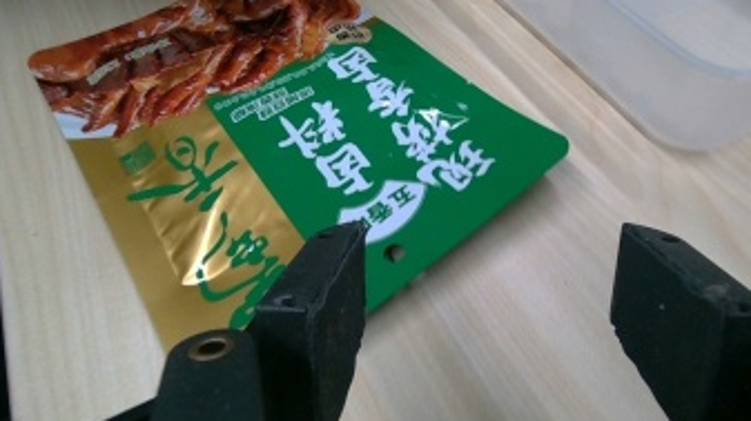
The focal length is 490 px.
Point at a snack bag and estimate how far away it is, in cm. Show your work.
Position in the image: (264, 121)
Edge pixels: (109, 227), (444, 65)
Apparent size = sqrt((444 - 109)^2 + (227 - 65)^2) = 372 px
Physical size ≈ 16.2 cm
Distance = focal length * physical size / apparent size = 490 * 16.2 / 372 = 21.3 cm
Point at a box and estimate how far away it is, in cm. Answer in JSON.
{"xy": [707, 36], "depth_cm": 24.9}
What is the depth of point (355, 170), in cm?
19.9
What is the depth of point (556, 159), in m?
0.198
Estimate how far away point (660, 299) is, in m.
0.083
